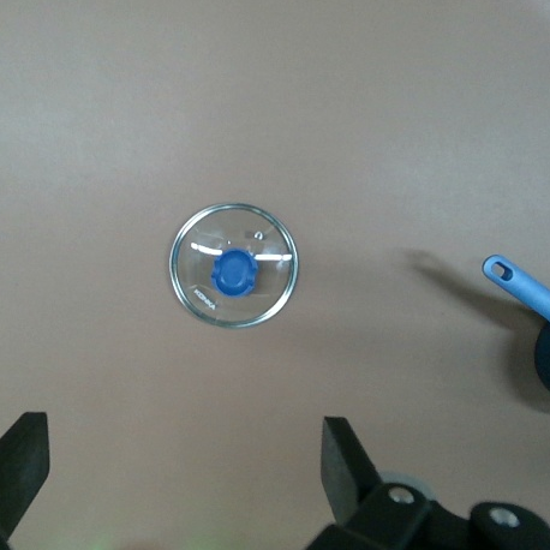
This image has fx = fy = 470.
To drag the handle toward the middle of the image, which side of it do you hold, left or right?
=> left
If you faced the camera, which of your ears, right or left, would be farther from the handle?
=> right
